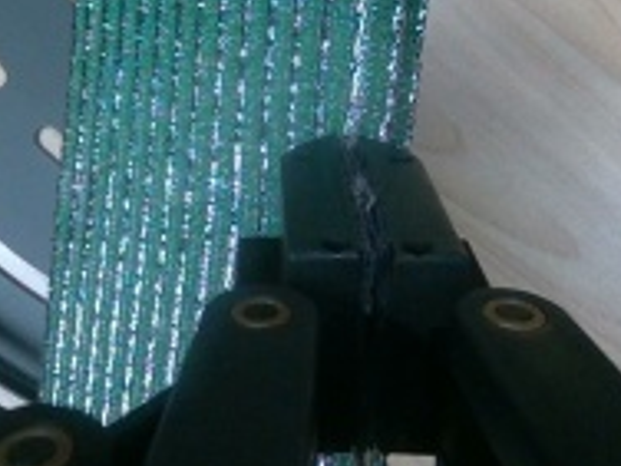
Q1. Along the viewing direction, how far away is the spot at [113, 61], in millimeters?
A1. 158 mm

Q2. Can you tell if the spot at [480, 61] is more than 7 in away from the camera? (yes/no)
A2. yes

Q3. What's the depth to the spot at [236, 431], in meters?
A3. 0.059 m

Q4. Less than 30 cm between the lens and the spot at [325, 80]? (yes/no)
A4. yes

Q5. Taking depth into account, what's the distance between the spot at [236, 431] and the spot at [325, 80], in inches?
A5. 2.9 in

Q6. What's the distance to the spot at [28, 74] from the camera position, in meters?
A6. 0.235 m

